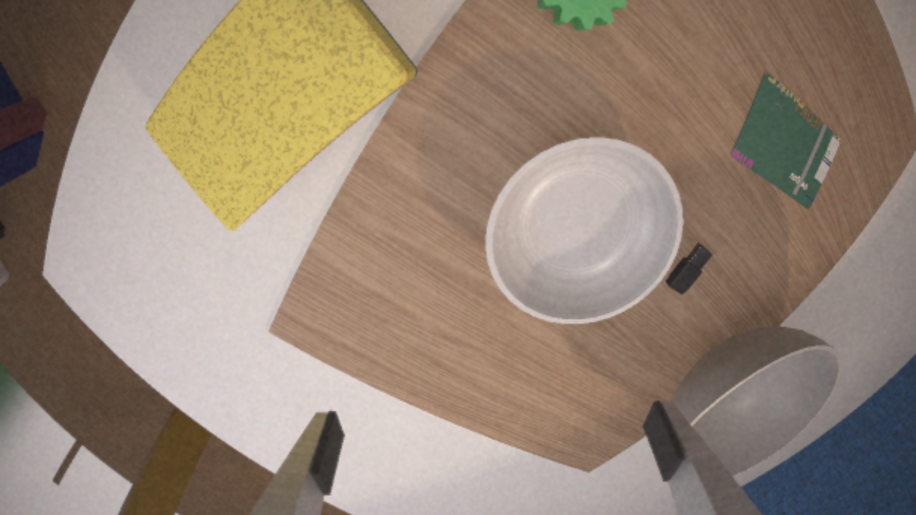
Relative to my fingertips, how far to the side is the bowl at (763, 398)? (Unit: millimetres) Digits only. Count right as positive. +248
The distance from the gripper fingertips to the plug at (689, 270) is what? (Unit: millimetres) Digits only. 155
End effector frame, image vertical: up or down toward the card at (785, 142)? up
